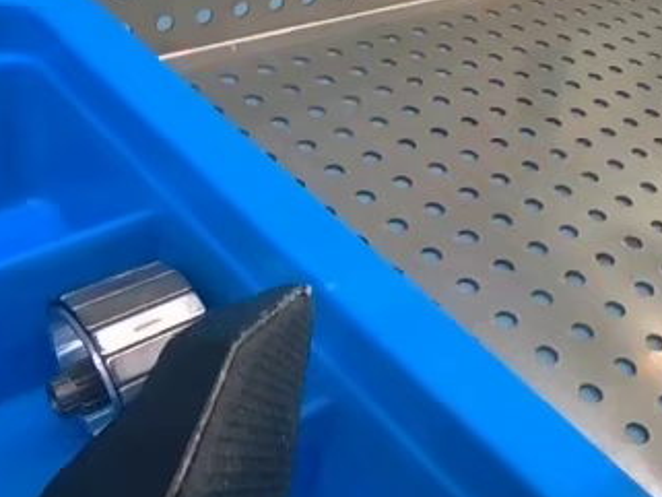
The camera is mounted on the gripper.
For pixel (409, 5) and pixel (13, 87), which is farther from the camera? pixel (409, 5)
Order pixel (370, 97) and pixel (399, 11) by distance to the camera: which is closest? pixel (370, 97)
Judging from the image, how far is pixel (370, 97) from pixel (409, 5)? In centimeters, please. 8.4
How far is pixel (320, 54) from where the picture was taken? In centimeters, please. 30.9
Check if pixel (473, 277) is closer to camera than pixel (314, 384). no
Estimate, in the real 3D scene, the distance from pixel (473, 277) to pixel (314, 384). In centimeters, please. 9.5
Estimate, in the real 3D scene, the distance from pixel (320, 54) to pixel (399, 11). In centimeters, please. 5.8
